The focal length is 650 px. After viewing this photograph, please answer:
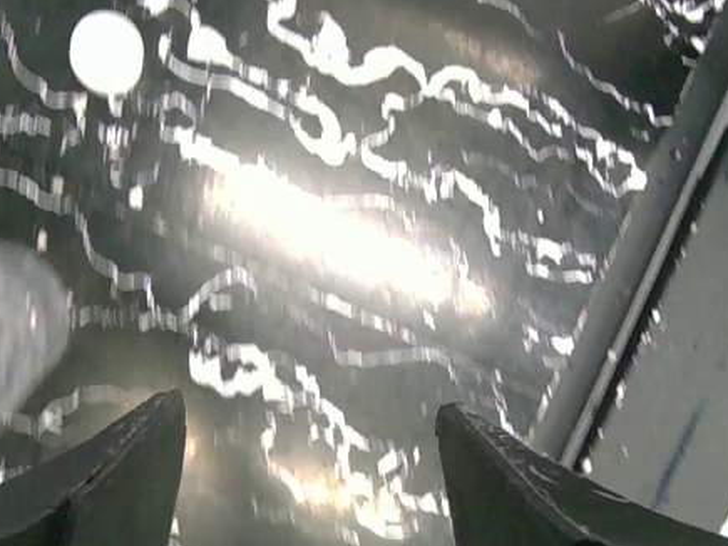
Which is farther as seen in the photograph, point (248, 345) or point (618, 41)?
point (618, 41)

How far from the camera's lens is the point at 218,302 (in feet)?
1.08

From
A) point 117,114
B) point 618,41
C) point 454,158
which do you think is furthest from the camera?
point 618,41

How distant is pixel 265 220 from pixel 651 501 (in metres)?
0.30

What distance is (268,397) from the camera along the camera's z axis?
0.34 m

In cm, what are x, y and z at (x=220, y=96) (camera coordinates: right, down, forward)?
(-7.1, -8.6, 32.2)

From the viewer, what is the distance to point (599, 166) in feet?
1.27

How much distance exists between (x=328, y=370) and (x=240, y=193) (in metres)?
0.10

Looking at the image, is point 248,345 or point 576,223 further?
point 576,223

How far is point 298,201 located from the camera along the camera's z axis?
0.34 m

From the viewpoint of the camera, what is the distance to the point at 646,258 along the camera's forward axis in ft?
1.33

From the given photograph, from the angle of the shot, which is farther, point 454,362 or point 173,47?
point 454,362

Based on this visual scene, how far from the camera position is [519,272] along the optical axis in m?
0.38

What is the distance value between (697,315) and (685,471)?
10.1 cm

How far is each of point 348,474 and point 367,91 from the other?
0.675 ft

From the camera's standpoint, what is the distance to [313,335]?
1.131 feet

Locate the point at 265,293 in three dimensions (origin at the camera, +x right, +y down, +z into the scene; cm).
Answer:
(-5.1, 1.1, 33.5)

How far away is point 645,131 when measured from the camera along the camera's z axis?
15.49 inches

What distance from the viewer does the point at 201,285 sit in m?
0.33

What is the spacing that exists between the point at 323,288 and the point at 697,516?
0.29 metres

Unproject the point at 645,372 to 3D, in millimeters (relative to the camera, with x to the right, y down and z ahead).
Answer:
(172, 62, 406)

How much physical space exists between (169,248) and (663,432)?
320mm

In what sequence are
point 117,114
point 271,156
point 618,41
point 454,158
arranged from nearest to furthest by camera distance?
point 117,114 → point 271,156 → point 454,158 → point 618,41
